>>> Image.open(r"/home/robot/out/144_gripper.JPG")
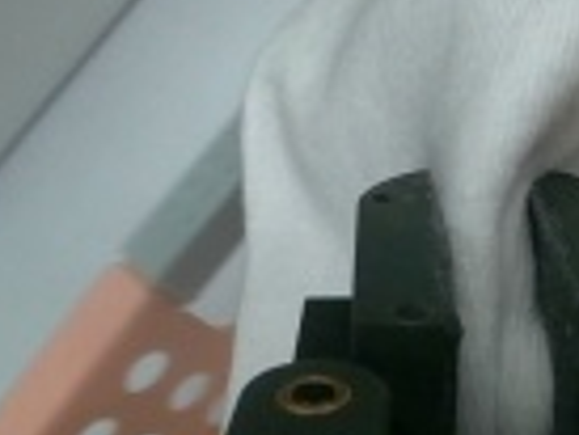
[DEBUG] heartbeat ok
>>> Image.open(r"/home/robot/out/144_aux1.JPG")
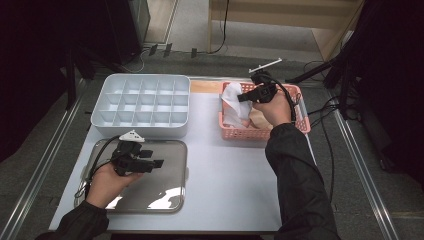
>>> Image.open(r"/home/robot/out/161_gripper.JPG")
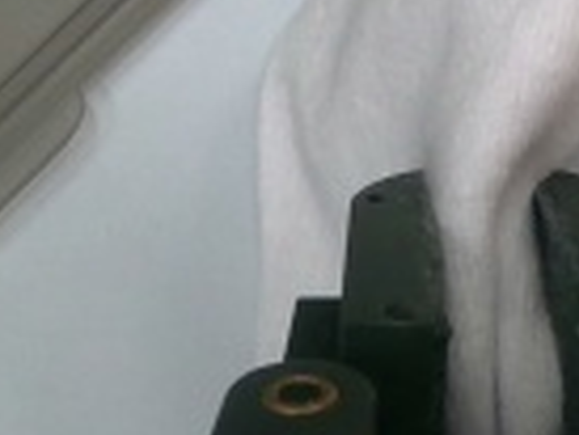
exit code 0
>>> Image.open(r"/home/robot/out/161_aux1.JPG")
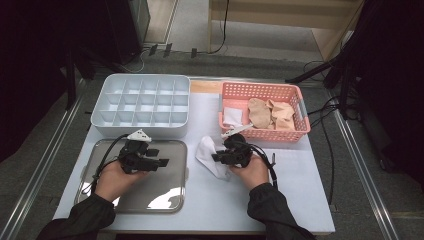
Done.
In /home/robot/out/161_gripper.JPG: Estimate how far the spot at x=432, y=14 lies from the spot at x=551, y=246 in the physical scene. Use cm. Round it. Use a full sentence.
The spot at x=432, y=14 lies at a distance from the spot at x=551, y=246 of about 3 centimetres.
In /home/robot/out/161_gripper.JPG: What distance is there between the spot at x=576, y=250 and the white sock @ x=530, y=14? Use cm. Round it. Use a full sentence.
The Euclidean distance from the spot at x=576, y=250 to the white sock @ x=530, y=14 measures 3 centimetres.
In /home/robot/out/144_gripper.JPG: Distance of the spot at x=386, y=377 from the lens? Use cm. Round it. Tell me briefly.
The depth of the spot at x=386, y=377 is 8 centimetres.
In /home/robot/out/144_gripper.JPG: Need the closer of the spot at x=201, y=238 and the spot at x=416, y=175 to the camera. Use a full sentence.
Between the spot at x=201, y=238 and the spot at x=416, y=175, the one that comes first in depth is the spot at x=416, y=175.
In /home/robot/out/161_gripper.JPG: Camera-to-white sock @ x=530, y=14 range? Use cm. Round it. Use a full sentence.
As far as I can tell, the white sock @ x=530, y=14 is 9 centimetres from the camera.
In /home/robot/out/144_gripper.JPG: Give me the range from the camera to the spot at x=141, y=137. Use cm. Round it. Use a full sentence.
The z-distance from the camera to the spot at x=141, y=137 is 28 centimetres.
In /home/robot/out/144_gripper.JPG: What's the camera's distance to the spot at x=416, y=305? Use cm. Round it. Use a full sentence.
The distance from the camera to the spot at x=416, y=305 is 8 centimetres.
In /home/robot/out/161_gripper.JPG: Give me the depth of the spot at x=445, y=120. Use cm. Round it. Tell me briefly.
The depth at the spot at x=445, y=120 is 10 centimetres.
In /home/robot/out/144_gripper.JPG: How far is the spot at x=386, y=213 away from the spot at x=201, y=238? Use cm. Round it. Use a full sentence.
The Euclidean distance from the spot at x=386, y=213 to the spot at x=201, y=238 measures 7 centimetres.
